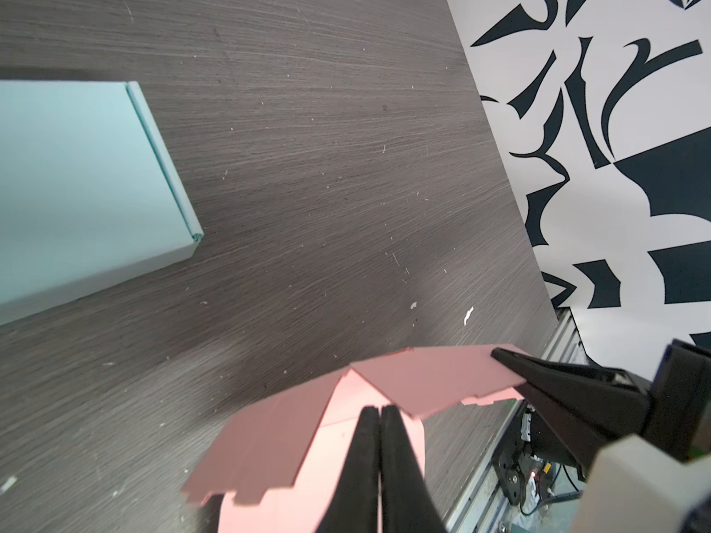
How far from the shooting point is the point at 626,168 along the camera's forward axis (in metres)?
0.486

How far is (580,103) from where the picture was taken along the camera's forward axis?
50.5 centimetres

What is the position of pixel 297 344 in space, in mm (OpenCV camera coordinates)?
(-50, 63, 271)

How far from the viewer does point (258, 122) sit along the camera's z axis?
285 millimetres

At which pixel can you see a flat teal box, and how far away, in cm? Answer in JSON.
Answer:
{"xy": [45, 184], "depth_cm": 16.5}

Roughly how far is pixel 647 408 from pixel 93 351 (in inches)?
11.77

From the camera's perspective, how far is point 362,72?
38.0 cm

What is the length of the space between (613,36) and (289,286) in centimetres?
63.3

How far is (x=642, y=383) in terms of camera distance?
0.485ft

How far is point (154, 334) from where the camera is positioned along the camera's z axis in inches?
8.48

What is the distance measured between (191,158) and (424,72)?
0.392 metres

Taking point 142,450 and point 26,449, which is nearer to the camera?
point 26,449

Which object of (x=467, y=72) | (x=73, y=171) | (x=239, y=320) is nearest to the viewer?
(x=73, y=171)

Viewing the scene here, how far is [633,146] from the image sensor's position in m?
0.470

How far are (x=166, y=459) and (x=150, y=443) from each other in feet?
0.049

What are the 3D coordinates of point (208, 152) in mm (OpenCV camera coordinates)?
(-121, -89, 254)

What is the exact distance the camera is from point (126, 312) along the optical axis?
0.687ft
